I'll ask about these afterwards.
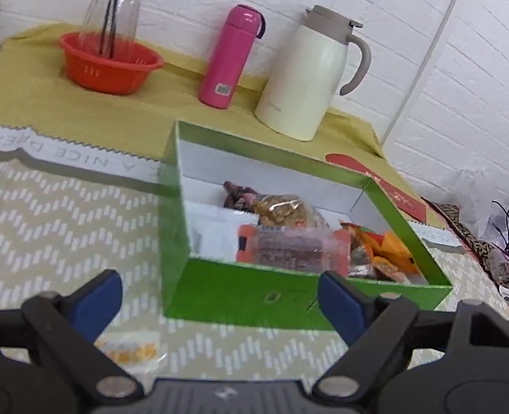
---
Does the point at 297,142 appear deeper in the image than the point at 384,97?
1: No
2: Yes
1
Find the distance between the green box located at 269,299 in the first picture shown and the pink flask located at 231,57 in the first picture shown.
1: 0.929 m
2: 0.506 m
2
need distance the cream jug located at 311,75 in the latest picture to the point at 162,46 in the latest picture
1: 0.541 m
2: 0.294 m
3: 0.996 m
2
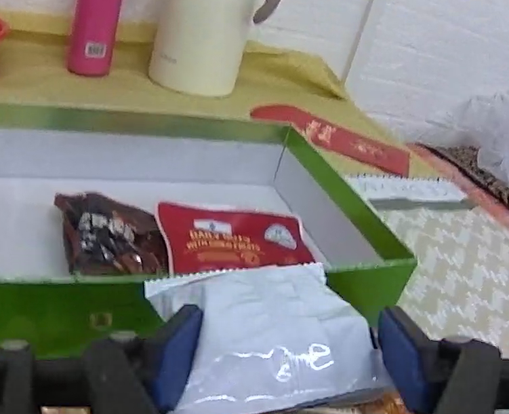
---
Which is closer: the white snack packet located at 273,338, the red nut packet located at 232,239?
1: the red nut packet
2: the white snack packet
2
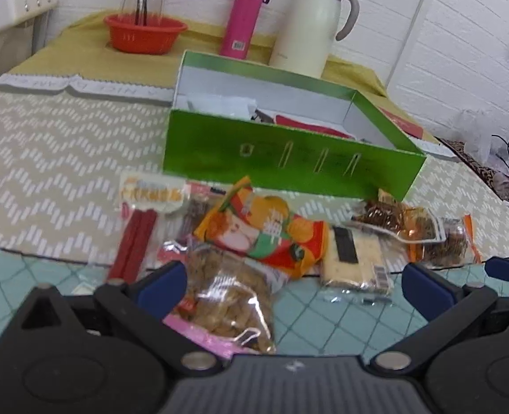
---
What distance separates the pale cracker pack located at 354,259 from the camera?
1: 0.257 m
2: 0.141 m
1
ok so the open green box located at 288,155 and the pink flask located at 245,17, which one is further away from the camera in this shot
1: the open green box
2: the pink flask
2
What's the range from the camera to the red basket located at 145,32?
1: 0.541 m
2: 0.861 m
1
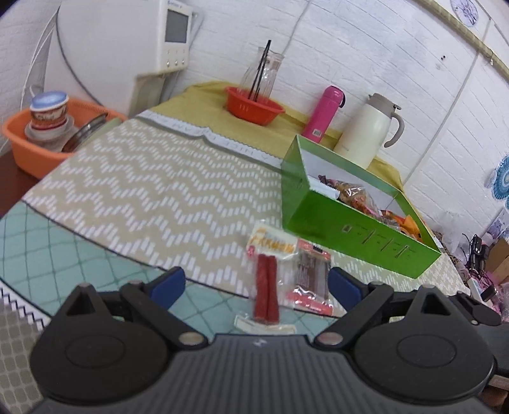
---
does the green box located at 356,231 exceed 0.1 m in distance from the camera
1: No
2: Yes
2
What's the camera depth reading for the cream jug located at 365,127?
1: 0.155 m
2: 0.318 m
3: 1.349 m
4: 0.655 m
4
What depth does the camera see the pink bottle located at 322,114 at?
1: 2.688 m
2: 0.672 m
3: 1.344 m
2
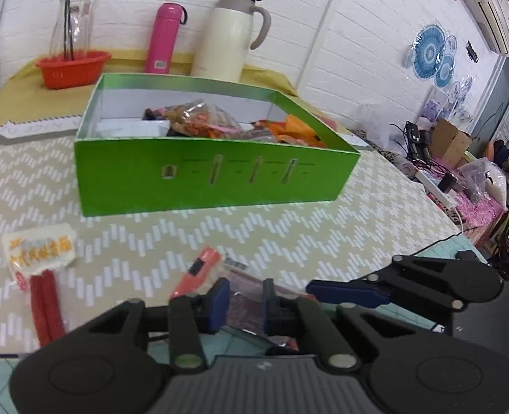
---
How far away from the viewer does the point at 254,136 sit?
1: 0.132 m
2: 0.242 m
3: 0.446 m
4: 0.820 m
2
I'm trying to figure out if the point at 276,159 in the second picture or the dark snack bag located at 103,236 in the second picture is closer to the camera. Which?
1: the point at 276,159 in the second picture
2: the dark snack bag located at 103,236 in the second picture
2
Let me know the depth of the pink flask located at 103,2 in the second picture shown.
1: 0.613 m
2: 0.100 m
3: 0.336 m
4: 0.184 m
1
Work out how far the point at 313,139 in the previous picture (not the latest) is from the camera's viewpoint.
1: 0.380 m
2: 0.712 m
2
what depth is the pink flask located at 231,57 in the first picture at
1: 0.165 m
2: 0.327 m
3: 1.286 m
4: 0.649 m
4
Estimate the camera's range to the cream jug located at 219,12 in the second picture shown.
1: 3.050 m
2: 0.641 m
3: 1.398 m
2
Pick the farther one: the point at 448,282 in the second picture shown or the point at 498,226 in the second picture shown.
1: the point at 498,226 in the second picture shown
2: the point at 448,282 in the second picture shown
1
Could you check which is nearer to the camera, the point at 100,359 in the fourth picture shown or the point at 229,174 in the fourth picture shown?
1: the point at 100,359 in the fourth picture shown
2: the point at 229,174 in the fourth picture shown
1
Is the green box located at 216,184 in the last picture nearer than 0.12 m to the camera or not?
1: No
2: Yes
1
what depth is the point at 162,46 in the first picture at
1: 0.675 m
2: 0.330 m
1
